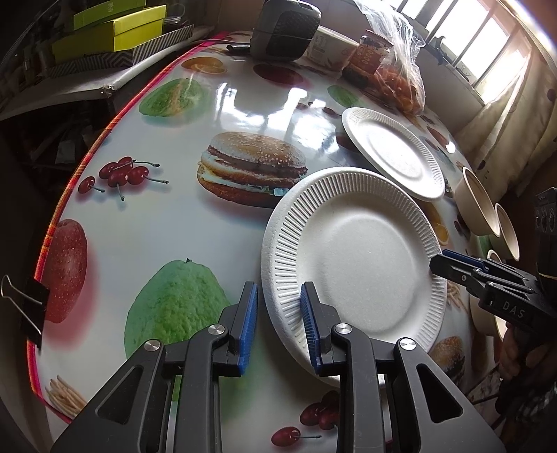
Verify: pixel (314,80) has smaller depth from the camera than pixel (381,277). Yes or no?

No.

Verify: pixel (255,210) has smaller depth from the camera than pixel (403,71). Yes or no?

Yes.

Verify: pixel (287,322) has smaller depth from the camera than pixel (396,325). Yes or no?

Yes.

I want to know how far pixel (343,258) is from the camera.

Approximately 6.0 in.

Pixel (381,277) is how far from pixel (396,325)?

Approximately 1.7 in.

